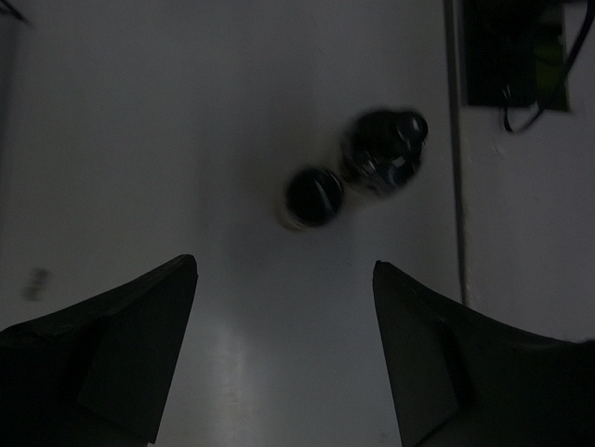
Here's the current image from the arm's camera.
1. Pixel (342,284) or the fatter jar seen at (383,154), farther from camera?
Pixel (342,284).
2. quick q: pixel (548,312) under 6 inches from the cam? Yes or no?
No.
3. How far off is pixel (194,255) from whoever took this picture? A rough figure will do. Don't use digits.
Thirteen inches.
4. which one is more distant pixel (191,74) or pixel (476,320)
Pixel (191,74).
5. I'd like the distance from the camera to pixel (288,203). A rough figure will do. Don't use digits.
Nine inches.
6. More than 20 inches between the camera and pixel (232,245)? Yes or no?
No.
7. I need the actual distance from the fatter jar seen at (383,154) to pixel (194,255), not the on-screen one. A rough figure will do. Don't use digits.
Seven inches.
